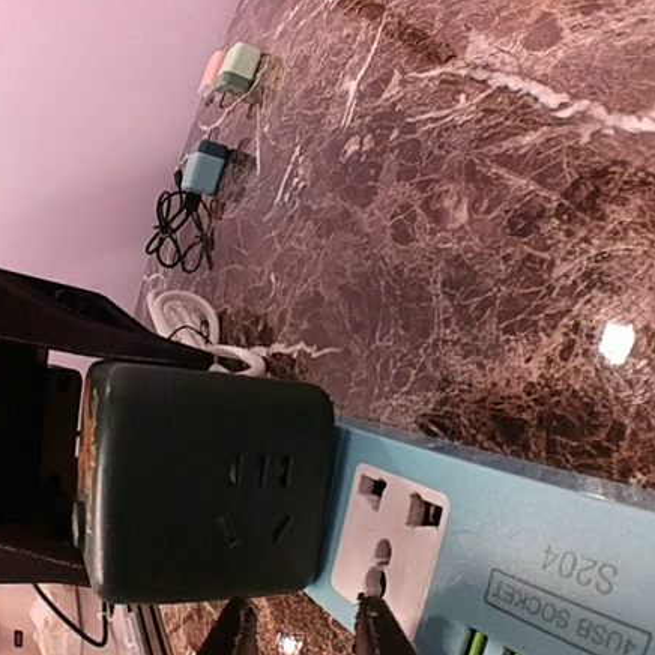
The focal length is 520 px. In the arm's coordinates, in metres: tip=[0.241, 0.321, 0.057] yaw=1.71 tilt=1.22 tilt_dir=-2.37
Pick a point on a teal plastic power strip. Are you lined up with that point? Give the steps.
Teal plastic power strip: at (588, 597)
Where the gripper would land, going straight down: (476, 600)
Gap right in the picture: about 0.049 m
Gap up in the picture: about 0.002 m
Picture right, in the arm's axes = (cos(yaw), sin(yaw)) = (cos(1.71), sin(1.71)) = (-0.139, 0.990)
Picture up, in the arm's axes = (-sin(yaw), cos(yaw)) = (-0.990, -0.139)
Move = gap right * picture right + gap up * picture up = 0.049 * (-0.139, 0.990) + 0.002 * (-0.990, -0.139) = (-0.009, 0.048) m
Goal = tip + move = (0.241, 0.321) + (-0.009, 0.048) = (0.232, 0.369) m
Distance to move = sqrt((-0.009)^2 + 0.048^2) = 0.049 m
Lined up (within 0.02 m)? 0.049 >= 0.02, so no
